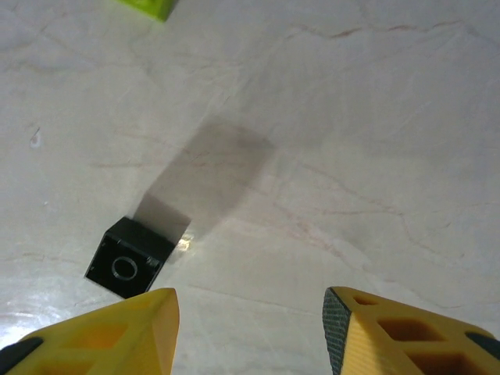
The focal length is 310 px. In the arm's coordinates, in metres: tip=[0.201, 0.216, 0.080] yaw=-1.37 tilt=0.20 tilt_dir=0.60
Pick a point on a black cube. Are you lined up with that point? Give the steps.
Black cube: pixel (125, 268)
Where the gripper would land: (261, 219)
Offset right in the image ≈ -0.066 m
Offset up in the image ≈ -0.020 m
Image right, in the arm's axes = (cos(yaw), sin(yaw)) = (cos(-1.37), sin(-1.37)) = (0.199, -0.980)
Image up, in the arm's axes = (-sin(yaw), cos(yaw)) = (0.980, 0.199)
Move = offset right × image right + offset up × image up = -0.066 × (0.199, -0.980) + (-0.020) × (0.980, 0.199) = (-0.033, 0.061) m
New position = tip + move = (0.201, 0.216) + (-0.033, 0.061) = (0.168, 0.277) m
Length of the move = √((-0.033)² + 0.061²) = 0.069 m
Lined up (within 0.02 m)? 0.069 ≥ 0.02, so no
